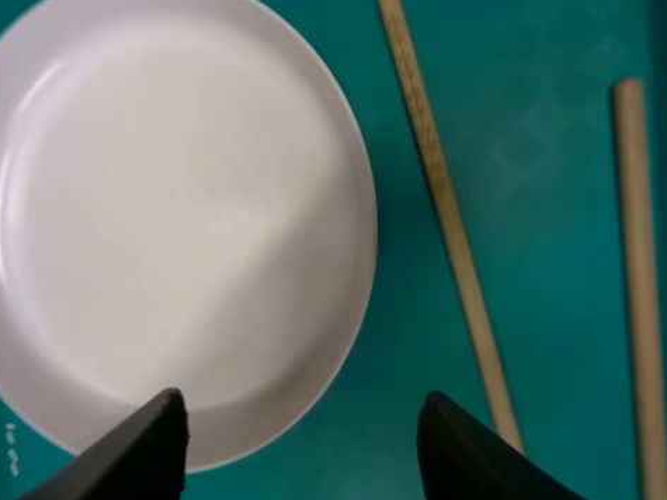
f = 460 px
Query: how far is the plate seen at (152, 208) from the point at (469, 187) in real life
No need to be exact.
Result: 0.12 m
Query: What's the distance between the point at (469, 141) and the point at (334, 56)? No need to be exact.
Result: 0.06 m
Query: How much is the distance from the point at (247, 90) to the point at (421, 291)? No need to be exact.
Result: 0.10 m
Query: Compute the depth of the plate seen at (152, 208) in camera coordinates. No need to be exact.
Result: 0.18 m
Query: Can you estimate how far the point at (83, 423) is from the point at (416, 323)? No need to be exact.
Result: 0.14 m
Query: the depth at the point at (83, 423)? No need to be exact.
Result: 0.18 m
Query: camera to the point at (469, 141) distance pls
No need to be exact.
Result: 0.16 m
